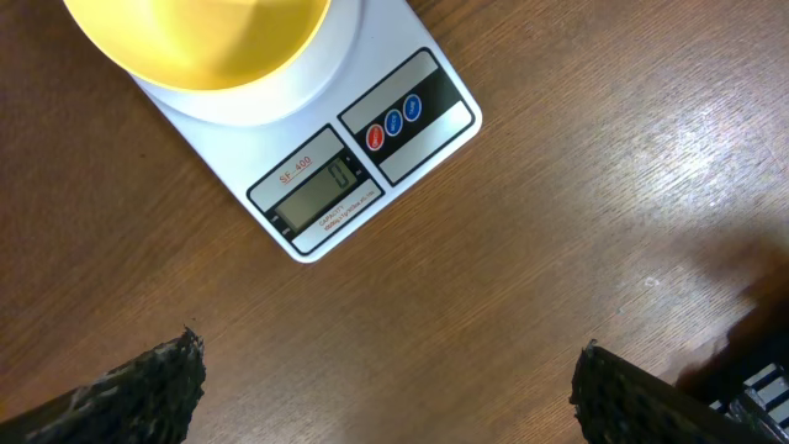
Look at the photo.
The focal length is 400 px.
Along the approach vector, what's the offset from the TCP to the white scale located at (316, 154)? Use a full sentence. Answer: The approach-axis offset between the TCP and the white scale is 167 mm.
Estimate the sideways and vertical offset of the pale-yellow bowl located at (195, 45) from the gripper's line of sight. Use a full sentence. Answer: You point straight at the pale-yellow bowl after moving 106 mm left and 64 mm up.
Is the arm lined up on the white scale, give or take 20 mm? (Y/N) Answer: N
Robot, is the display under 270 mm from your finger tips? (Y/N) Answer: Y
